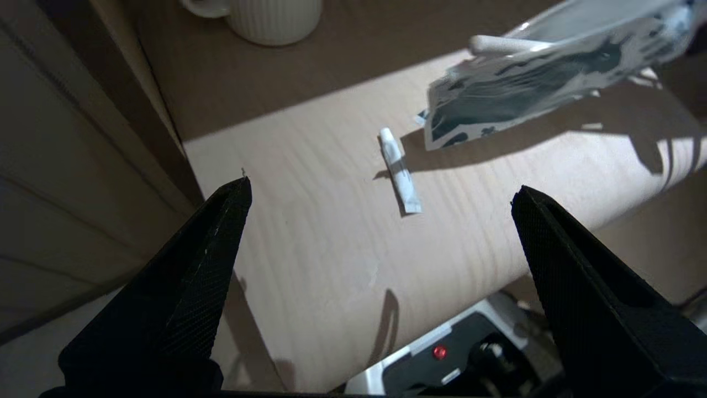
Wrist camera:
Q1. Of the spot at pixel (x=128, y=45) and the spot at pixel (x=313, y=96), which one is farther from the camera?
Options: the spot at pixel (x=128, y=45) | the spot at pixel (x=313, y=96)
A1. the spot at pixel (x=313, y=96)

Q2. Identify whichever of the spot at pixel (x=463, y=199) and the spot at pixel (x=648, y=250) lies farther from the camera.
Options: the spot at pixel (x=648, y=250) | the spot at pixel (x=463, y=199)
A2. the spot at pixel (x=648, y=250)

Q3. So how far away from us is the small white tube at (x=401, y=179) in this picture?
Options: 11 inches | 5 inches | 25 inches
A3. 11 inches

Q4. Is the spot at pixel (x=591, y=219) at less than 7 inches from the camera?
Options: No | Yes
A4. No

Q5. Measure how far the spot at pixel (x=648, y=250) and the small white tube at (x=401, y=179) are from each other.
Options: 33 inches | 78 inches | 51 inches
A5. 51 inches

